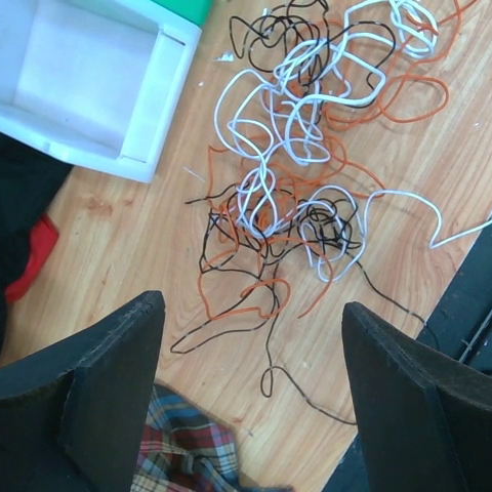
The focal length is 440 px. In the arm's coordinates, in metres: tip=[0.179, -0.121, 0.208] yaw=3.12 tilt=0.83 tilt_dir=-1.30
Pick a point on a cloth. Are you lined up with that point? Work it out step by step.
Cloth: pixel (187, 460)
Going straight down, the gripper lands at: (332, 254)
Offset right in the image ≈ -0.109 m
Offset up in the image ≈ -0.173 m
Image right, in the arm's axes = (cos(yaw), sin(yaw)) = (cos(3.12), sin(3.12)) = (-1.000, 0.022)
Image up, in the arm's axes = (-sin(yaw), cos(yaw)) = (-0.022, -1.000)
Move = offset right × image right + offset up × image up = -0.109 × (-1.000, 0.022) + (-0.173) × (-0.022, -1.000) = (0.113, 0.171) m
Target = tip + move = (0.179, -0.121) + (0.113, 0.171) = (0.292, 0.050) m
Distance to move = √(0.113² + 0.171²) = 0.205 m
Lined up (within 0.02 m)? 0.205 ≥ 0.02, so no
